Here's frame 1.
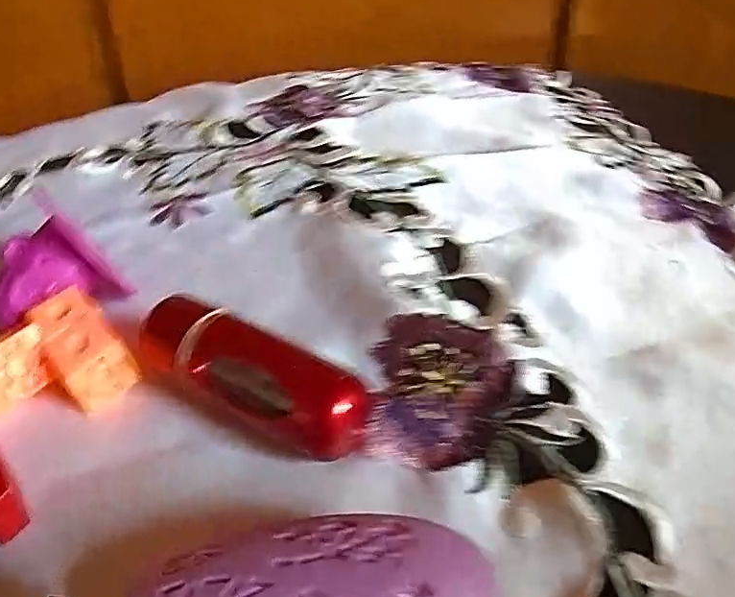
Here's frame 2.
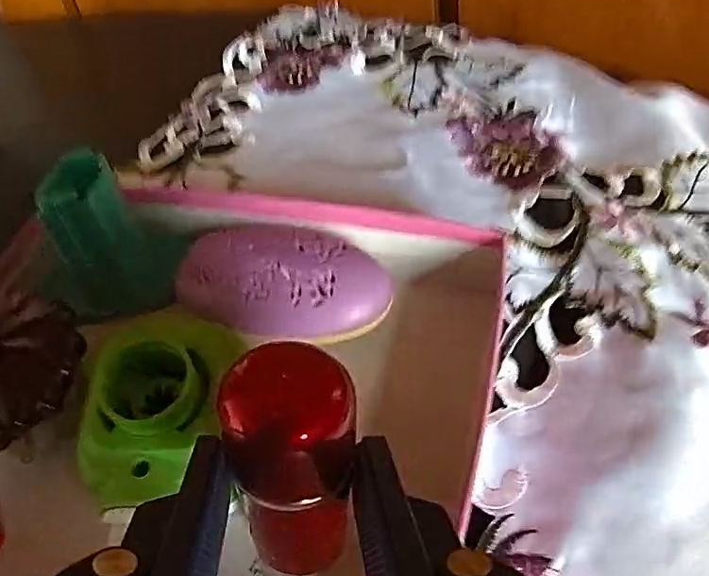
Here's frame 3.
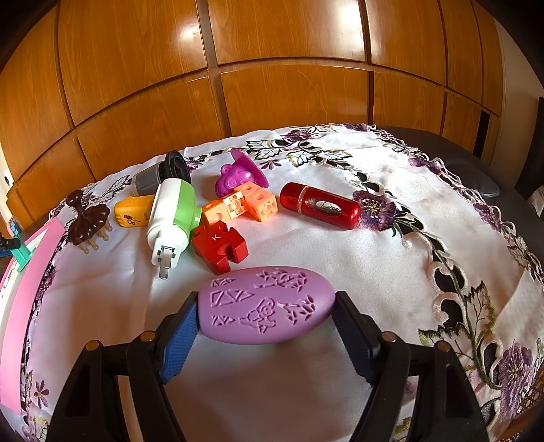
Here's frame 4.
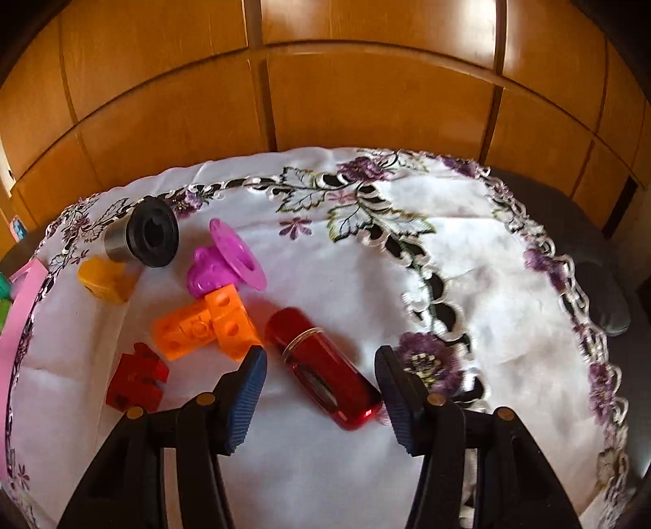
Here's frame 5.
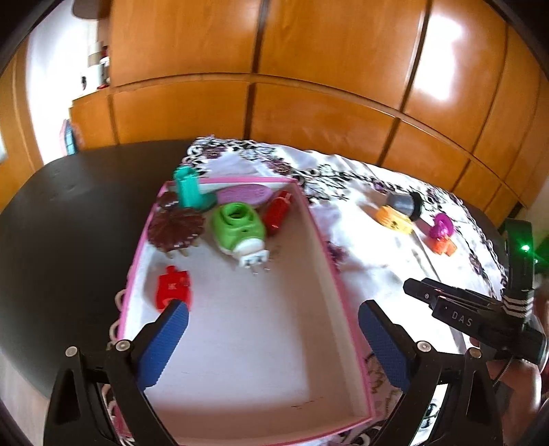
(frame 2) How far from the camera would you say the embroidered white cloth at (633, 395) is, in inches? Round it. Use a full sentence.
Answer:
The embroidered white cloth at (633, 395) is at a depth of 7 in.
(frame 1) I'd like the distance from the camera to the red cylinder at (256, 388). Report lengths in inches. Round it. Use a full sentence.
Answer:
The depth of the red cylinder at (256, 388) is 6 in.
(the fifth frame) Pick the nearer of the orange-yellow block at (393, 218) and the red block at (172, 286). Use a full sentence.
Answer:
Of the orange-yellow block at (393, 218) and the red block at (172, 286), the shallower in depth is the red block.
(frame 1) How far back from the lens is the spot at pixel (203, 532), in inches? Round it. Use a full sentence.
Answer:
Along the camera's viewing axis, the spot at pixel (203, 532) is 5 in out.
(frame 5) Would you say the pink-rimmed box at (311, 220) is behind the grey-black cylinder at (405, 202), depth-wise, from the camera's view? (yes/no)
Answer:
no
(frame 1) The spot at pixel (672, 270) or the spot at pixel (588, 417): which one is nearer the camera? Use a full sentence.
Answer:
Of the spot at pixel (588, 417) and the spot at pixel (672, 270), the one nearer the lens is the spot at pixel (588, 417).
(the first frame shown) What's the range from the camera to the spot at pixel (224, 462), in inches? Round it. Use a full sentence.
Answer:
The estimated depth of the spot at pixel (224, 462) from the camera is 6 in.
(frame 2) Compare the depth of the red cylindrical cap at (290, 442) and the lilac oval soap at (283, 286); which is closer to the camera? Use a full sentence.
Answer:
Between the red cylindrical cap at (290, 442) and the lilac oval soap at (283, 286), the one more in the foreground is the red cylindrical cap.
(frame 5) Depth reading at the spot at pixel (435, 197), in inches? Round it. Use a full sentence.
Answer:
From the lens, the spot at pixel (435, 197) is about 18 in away.
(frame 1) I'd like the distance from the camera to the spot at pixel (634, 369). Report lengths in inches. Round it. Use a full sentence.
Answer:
From the lens, the spot at pixel (634, 369) is about 7 in away.
